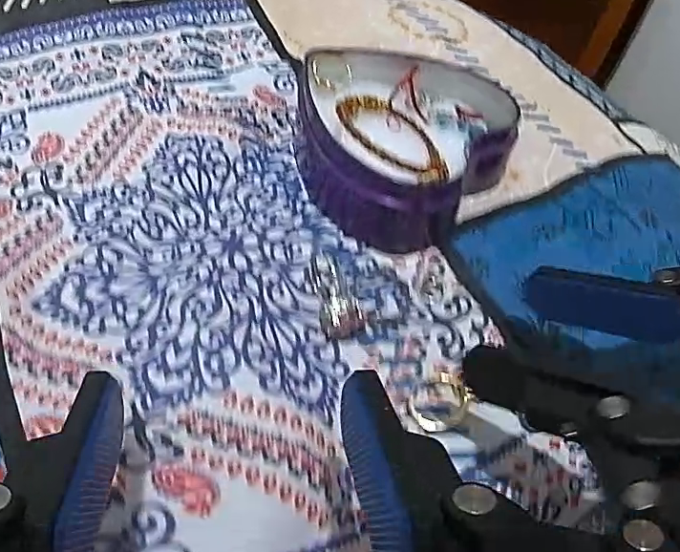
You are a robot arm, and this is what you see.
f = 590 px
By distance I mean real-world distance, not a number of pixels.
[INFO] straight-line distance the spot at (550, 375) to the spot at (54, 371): 14.1 centimeters
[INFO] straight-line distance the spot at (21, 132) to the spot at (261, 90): 11.5 centimeters
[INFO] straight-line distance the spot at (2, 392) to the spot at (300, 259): 11.5 centimeters
